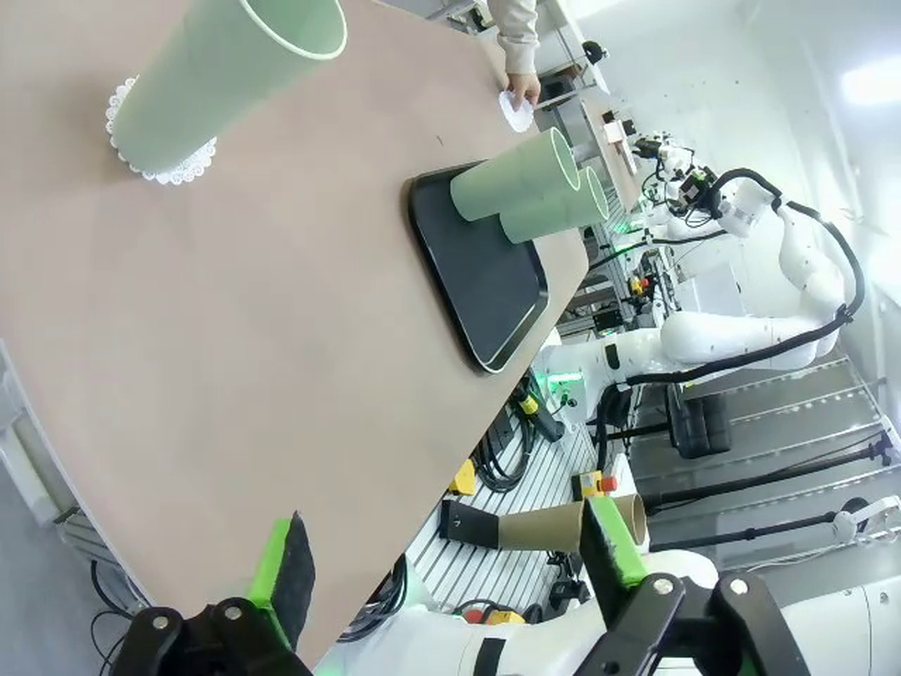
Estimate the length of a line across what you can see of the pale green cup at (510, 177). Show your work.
Actual size: about 17.1 cm
Edge pixels: (451, 197), (572, 157)
Size in pixels = sqrt((572 - 451)^2 + (197 - 157)^2) = 127 px
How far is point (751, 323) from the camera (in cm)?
94.1
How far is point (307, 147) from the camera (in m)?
0.448
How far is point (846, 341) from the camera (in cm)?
371.7
